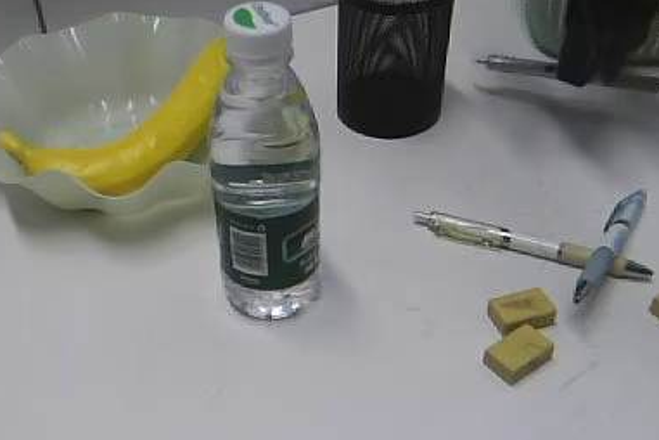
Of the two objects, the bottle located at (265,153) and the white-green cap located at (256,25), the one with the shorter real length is the white-green cap.
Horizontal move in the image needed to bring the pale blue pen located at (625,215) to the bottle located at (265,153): left.
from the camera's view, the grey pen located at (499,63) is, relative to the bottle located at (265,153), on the right.
